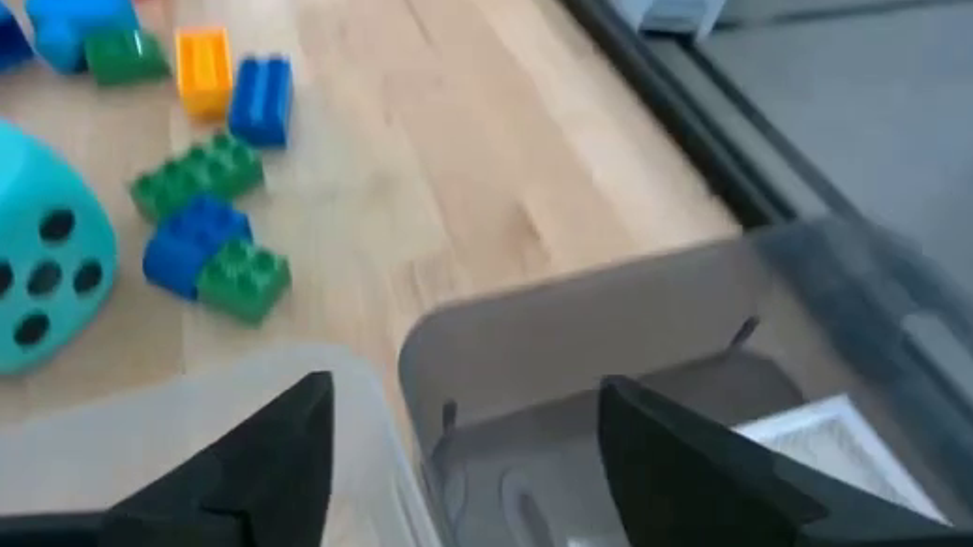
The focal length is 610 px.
Operator: If the blue brick @ (259, 111) were pushed to the right in the image, would it end up nearer the photo's centre?
Robot: yes
Operator: When the orange brick @ (201, 45) is dragged toward the photo's centre, which side of it trails, right or left?
Robot: left
Operator: To look directly at the orange brick @ (201, 45), should a person sharing the camera's viewpoint turn left or right?
Robot: left
